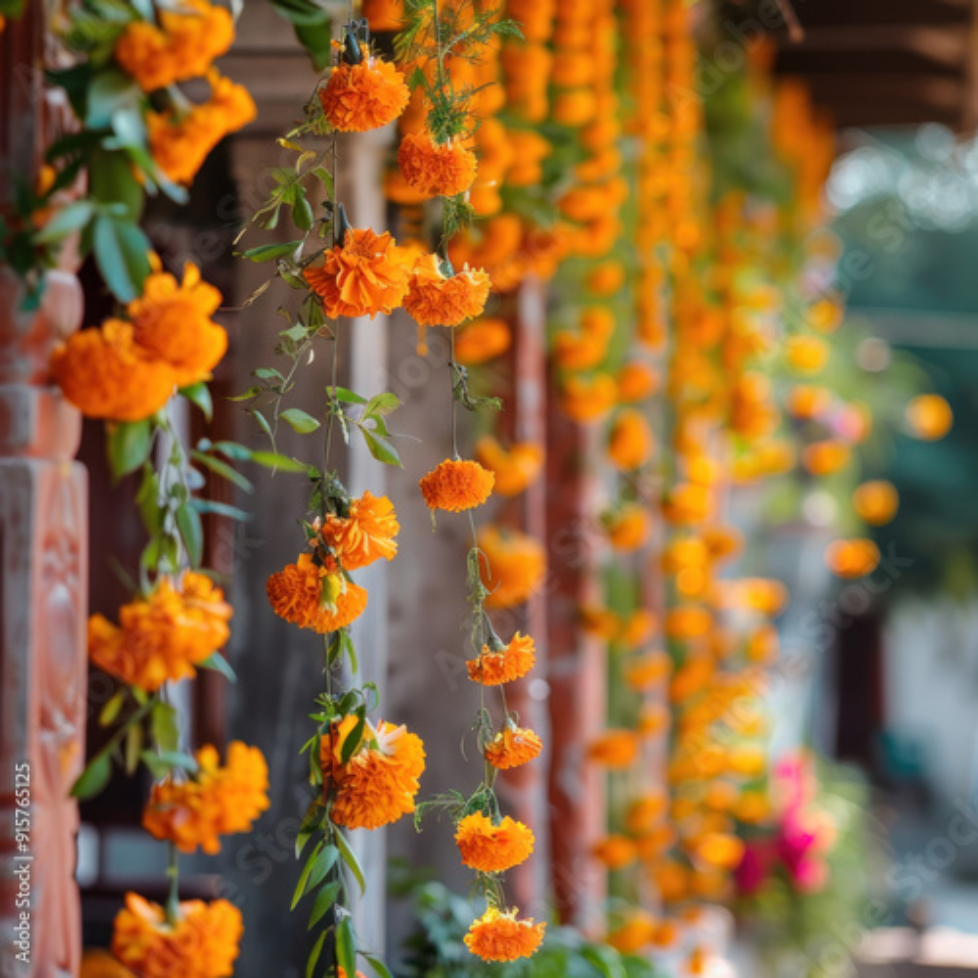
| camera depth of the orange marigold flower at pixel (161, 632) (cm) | 125 |
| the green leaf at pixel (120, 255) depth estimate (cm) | 120 |
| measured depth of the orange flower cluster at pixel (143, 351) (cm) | 118 |
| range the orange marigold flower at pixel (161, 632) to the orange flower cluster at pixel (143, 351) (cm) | 18 |
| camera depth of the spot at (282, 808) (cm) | 148 |
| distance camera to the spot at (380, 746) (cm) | 131 |
